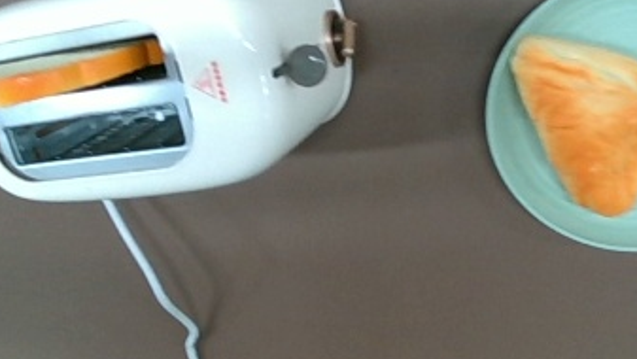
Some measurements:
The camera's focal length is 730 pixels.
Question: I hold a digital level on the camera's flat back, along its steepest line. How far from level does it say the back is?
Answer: approx. 28°

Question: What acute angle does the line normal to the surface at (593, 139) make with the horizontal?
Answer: approx. 78°

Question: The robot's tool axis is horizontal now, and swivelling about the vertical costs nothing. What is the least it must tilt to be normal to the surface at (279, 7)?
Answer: approx. 1°

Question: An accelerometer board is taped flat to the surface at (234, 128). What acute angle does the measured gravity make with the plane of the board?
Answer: approx. 76°

